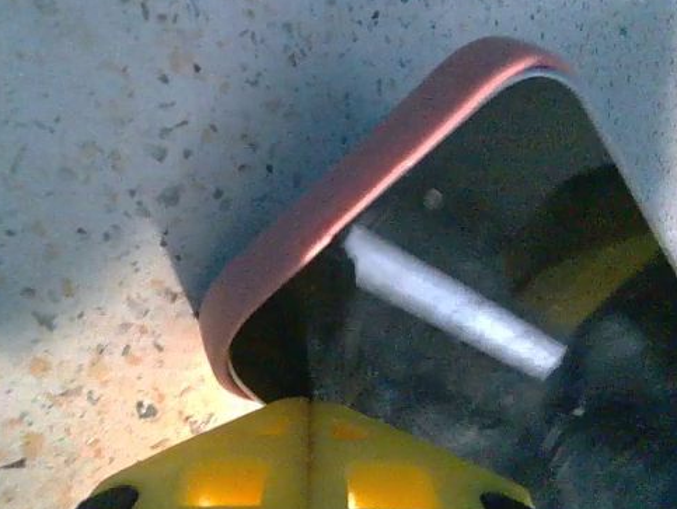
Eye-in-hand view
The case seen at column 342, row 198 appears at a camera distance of 0.087 m.
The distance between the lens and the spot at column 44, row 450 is 0.077 m.
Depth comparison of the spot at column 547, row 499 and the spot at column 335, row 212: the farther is the spot at column 547, row 499.
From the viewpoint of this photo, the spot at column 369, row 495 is 0.074 m away.
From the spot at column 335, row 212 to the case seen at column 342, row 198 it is 0.003 m.
